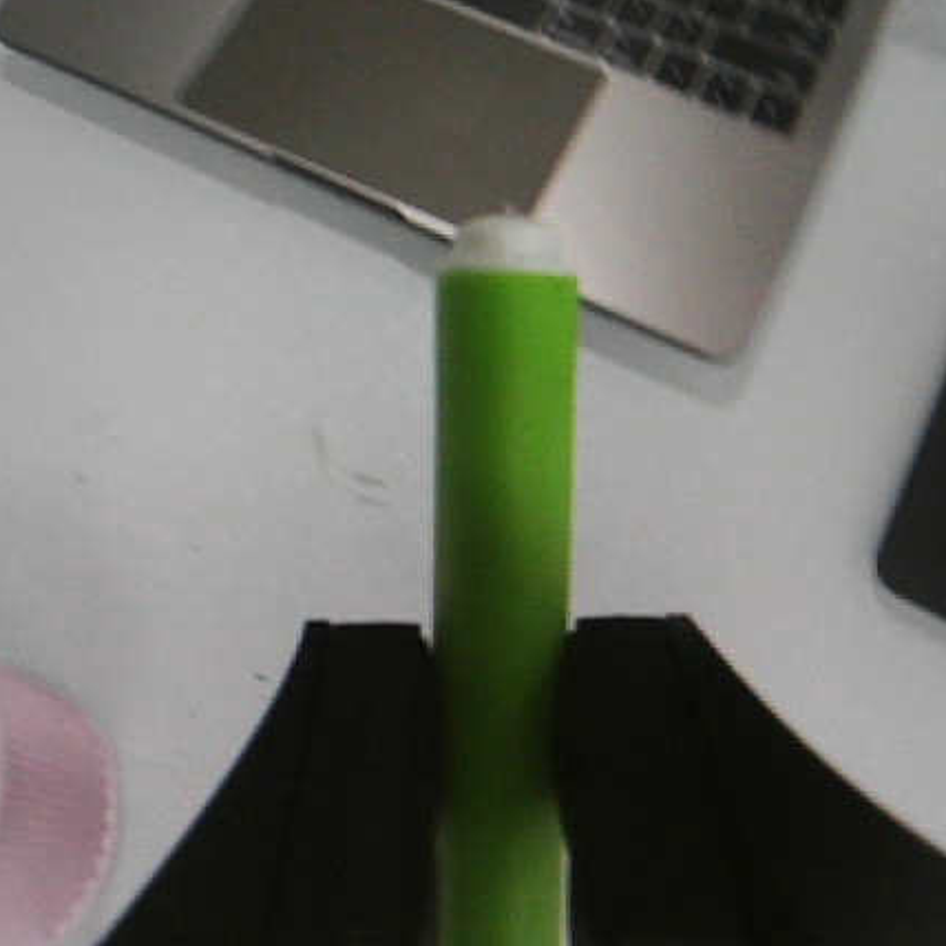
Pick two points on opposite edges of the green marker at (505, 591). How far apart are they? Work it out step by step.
Real size ≈ 1.3 cm
Edges: (436, 590), (566, 592)
Size in pixels = sqrt((566 - 436)^2 + (592 - 590)^2) = 130 px
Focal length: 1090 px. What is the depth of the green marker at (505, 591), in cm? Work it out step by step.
Distance = focal length * real size / size in pixels = 1090 * 1.3 / 130 = 10.9 cm
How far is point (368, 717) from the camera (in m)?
0.10
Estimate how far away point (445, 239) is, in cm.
38.5
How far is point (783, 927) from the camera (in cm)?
7.3
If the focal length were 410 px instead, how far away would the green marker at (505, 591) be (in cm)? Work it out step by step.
Distance = focal length * real size / size in pixels = 410 * 1.3 / 130 = 4.1 cm
